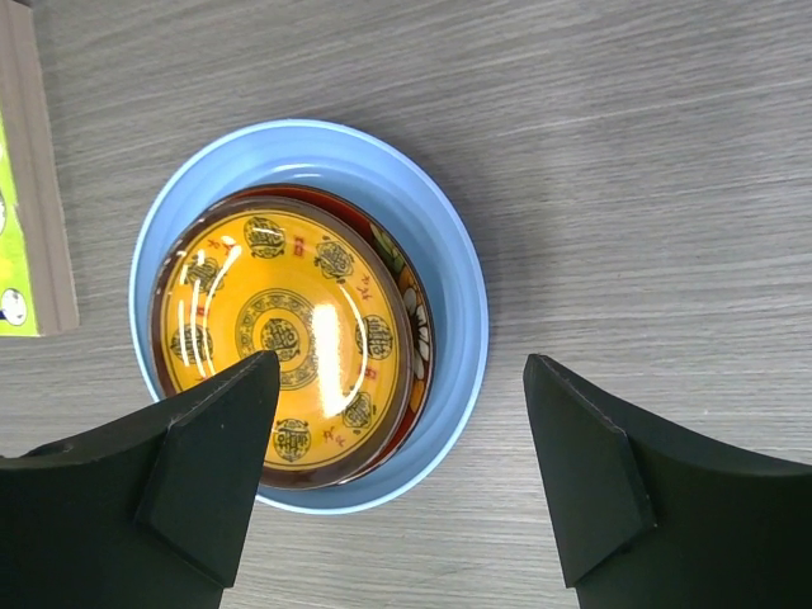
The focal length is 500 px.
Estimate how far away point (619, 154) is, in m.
0.217
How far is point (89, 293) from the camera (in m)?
0.315
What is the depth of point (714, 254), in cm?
21.2
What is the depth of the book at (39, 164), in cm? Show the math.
Actual size ≈ 16.3 cm
Edges: (39, 65), (39, 335)
Size in the image = 335 − 65 = 270 px
Depth = focal length × actual size / size in the image = 500 × 16.3 / 270 = 30.2 cm
